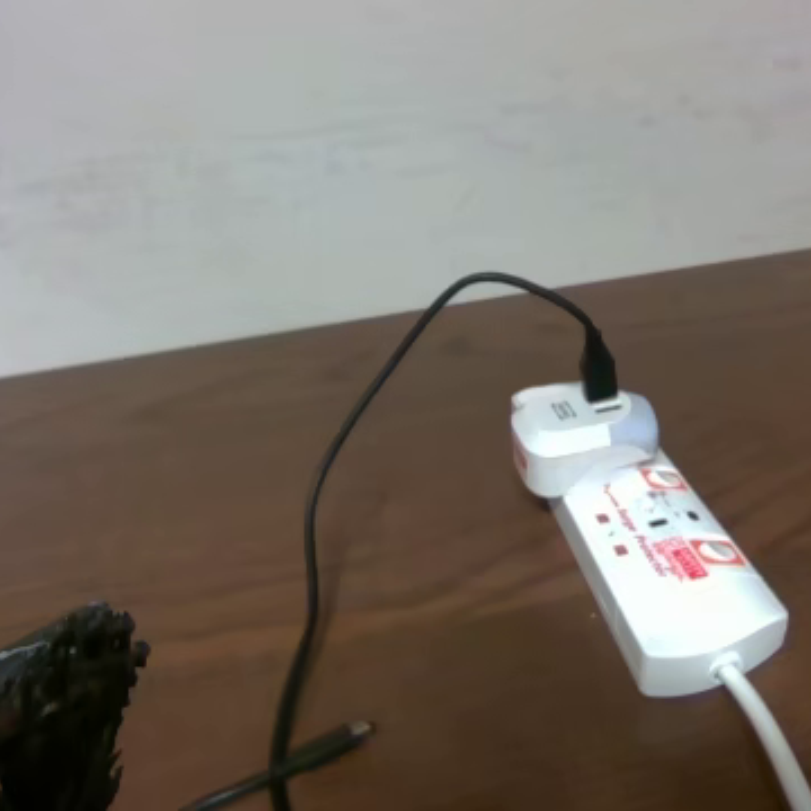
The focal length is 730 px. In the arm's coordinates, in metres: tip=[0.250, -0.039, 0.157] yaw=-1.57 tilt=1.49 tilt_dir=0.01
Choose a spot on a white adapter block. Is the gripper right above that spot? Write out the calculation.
White adapter block: pixel (692, 609)
Where the gripper would land: below the image
Offset right in the image: about 0.067 m
Offset up in the image: about 0.144 m
Image right, in the arm's axes = (cos(yaw), sin(yaw)) = (cos(-1.57), sin(-1.57)) = (0.001, -1.000)
Image up, in the arm's axes = (-sin(yaw), cos(yaw)) = (1.000, 0.001)
Move = offset right * image right + offset up * image up = 0.067 * (0.001, -1.000) + 0.144 * (1.000, 0.001) = (0.144, -0.067) m
New position = tip + move = (0.250, -0.039) + (0.144, -0.067) = (0.394, -0.106) m
Distance to move = sqrt(0.144^2 + (-0.067)^2) = 0.159 m
Lined up (within 0.02 m)? 0.159 >= 0.02, so no
